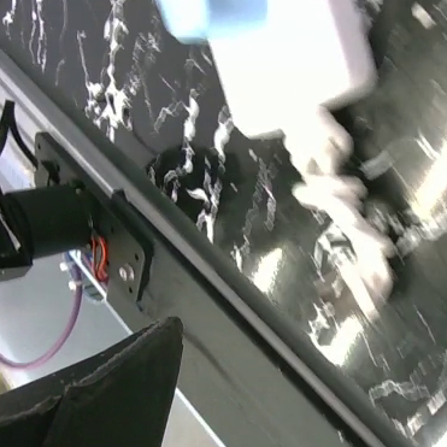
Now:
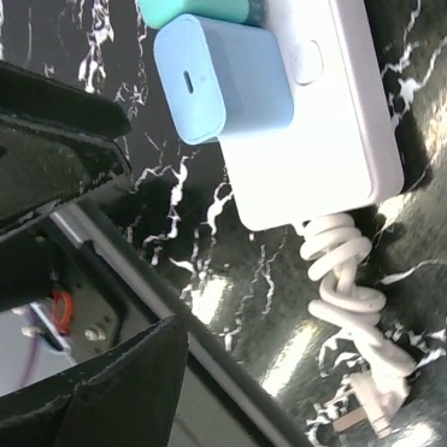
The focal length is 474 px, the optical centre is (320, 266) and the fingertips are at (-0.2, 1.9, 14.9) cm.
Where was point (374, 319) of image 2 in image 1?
[356, 204]
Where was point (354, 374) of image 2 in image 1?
[344, 265]
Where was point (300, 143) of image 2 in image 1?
[280, 40]
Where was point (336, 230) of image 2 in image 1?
[315, 120]
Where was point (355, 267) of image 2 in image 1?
[335, 156]
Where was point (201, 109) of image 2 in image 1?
[186, 2]
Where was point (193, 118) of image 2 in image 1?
[179, 14]
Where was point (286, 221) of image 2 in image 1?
[276, 126]
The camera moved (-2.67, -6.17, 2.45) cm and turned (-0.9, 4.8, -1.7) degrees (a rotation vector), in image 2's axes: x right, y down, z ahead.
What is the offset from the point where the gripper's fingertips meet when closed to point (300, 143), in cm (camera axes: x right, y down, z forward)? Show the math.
In image 1: (280, 40)
Lens distortion: small
Corrected for the turn = (280, 40) rotated by (0.9, -4.8, 1.7) degrees = (246, 27)
Shift in y = 27 - 143 = -116 px
Pixels from centre = 27 - 266 = -239 px
Depth = (focal length * move down - pixels from centre * move ahead) / shift = (474 * (-6.17) - (-239) * 2.45) / (-116) = (-2924.58 - (-585.55)) / (-116) = -2339.03 / (-116) = 20.2 cm
Right of the camera = (x - centre x) * depth / focal length = (300 - 320) * 20.2 / 474 = -0.9 cm
Down from the camera = (y - centre y) * depth / focal length = (143 - 266) * 20.2 / 474 = -5.2 cm
Offset = (right, down, depth) - fingertips = (-0.9, -5.2, 20.2) - (-0.2, 1.9, 14.9) = (-0.7, -7.1, 5.3) cm
Between the fingers? no
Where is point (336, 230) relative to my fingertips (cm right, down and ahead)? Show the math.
In image 1: (315, 120)
Lens distortion: small
Corrected for the turn = (315, 120) rotated by (0.9, -4.8, 1.7) degrees = (280, 111)
Shift in y = 111 - 230 = -119 px
Pixels from centre = 111 - 266 = -155 px
Depth = (focal length * move down - pixels from centre * move ahead) / shift = (474 * (-6.17) - (-155) * 2.45) / (-119) = (-2924.58 - (-379.75)) / (-119) = -2544.83 / (-119) = 21.4 cm
Right of the camera = (x - centre x) * depth / focal length = (336 - 320) * 21.4 / 474 = 0.7 cm
Down from the camera = (y - centre y) * depth / focal length = (230 - 266) * 21.4 / 474 = -1.6 cm
Offset = (right, down, depth) - fingertips = (0.7, -1.6, 21.4) - (-0.2, 1.9, 14.9) = (0.9, -3.5, 6.5) cm
Between the fingers? no
